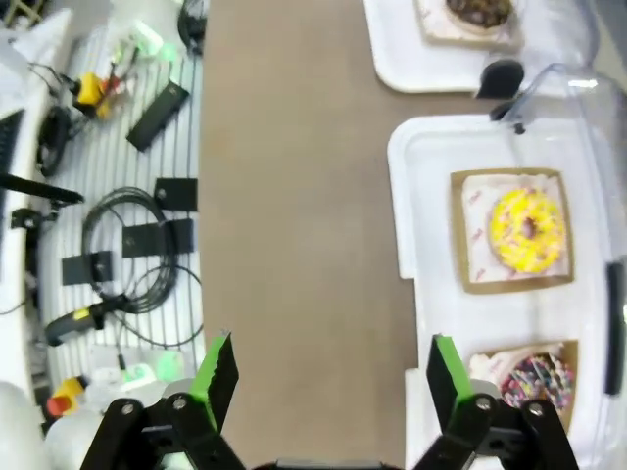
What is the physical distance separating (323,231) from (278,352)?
0.498 ft

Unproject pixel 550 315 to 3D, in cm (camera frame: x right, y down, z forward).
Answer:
(27.6, 8.7, 35.5)

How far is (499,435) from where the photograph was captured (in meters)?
0.081

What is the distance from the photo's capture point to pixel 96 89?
60.4cm

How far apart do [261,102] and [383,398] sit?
1.307 ft

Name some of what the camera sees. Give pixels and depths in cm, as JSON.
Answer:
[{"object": "sprinkled donut", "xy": [537, 380], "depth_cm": 31.7}, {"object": "yellow donut", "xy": [529, 229], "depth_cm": 34.1}]

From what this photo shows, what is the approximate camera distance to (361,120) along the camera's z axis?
0.416 m

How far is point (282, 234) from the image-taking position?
416 millimetres

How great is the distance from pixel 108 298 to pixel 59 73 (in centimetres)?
60.4

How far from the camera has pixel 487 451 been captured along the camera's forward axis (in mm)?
84

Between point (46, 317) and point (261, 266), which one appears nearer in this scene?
point (261, 266)

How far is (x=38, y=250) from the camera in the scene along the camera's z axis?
62.8 centimetres

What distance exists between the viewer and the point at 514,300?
1.194ft

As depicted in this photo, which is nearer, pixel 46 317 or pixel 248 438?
pixel 248 438

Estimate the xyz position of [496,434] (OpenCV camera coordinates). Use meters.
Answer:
(0.050, 0.054, 0.081)

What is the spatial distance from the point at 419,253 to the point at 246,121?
0.273 meters

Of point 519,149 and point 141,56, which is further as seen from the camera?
point 141,56

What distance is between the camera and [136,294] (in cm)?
59.2
